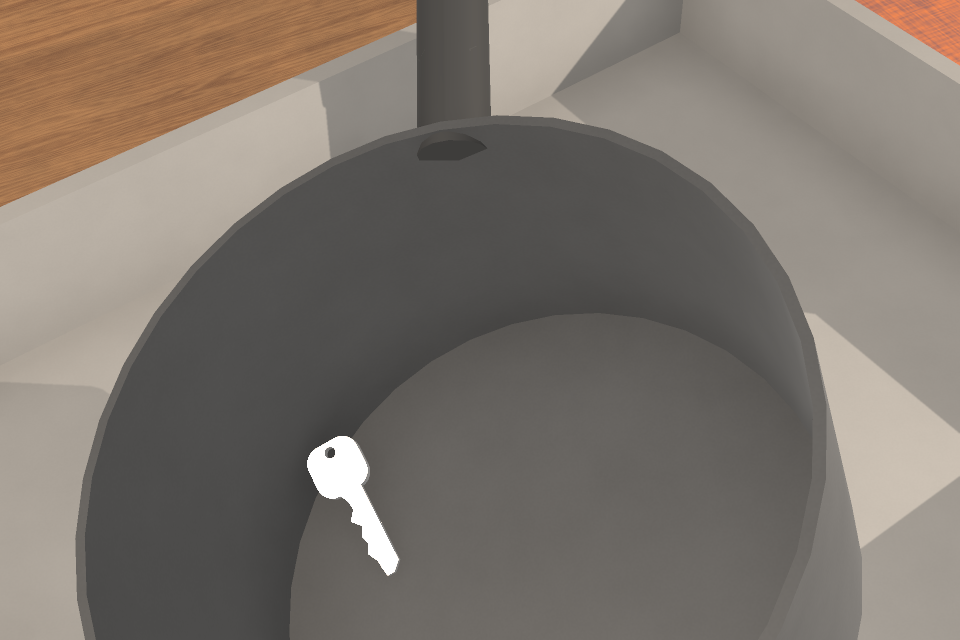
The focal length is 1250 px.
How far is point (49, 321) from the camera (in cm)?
55.3
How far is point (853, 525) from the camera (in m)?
0.348
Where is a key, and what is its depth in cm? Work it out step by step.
Location: (349, 486)
Endpoints: (326, 443), (391, 573)
Size in pixels = √((391 − 326)² + (573 − 443)²) = 145 px
Actual size ≈ 5.1 cm
Depth = focal length × actual size / size in pixels = 1250 × 5.1 / 145 = 44.0 cm
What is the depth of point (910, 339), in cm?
54.3
